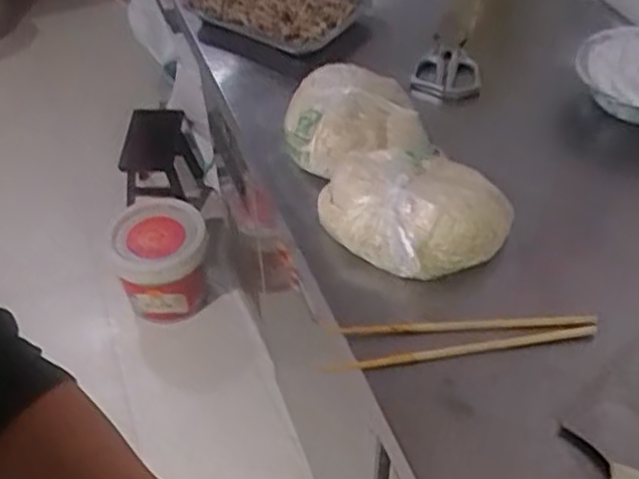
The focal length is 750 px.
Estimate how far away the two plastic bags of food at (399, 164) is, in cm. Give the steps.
Edges: (303, 78), (480, 264)
Actual size ≈ 28.4 cm
Size in pixels = √((480 − 303)² + (264 − 78)²) = 257 px
Depth = focal length × actual size ÷ size in pixels = 750 × 28.4 ÷ 257 = 82.9 cm
